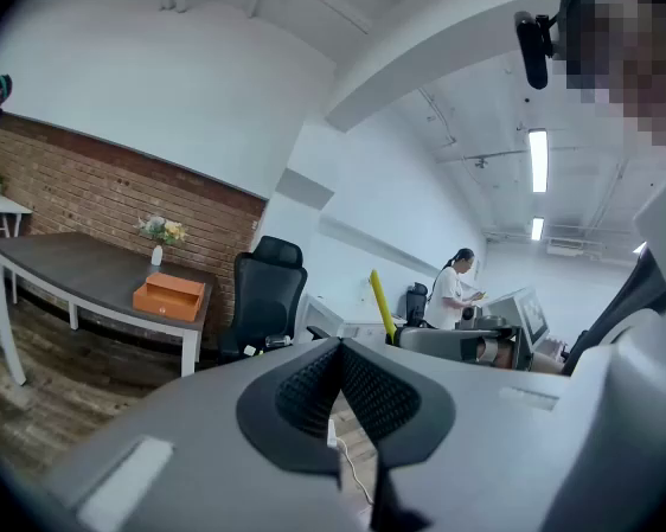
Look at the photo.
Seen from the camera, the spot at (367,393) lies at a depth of 0.08 meters.
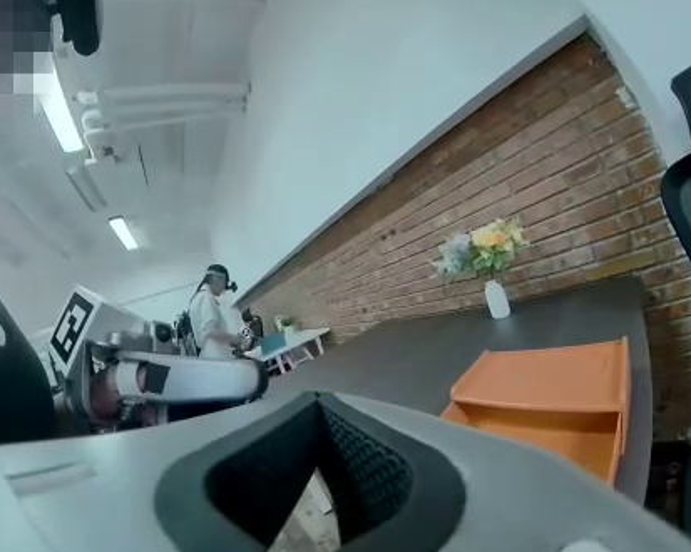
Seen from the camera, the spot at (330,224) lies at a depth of 1.59 meters.
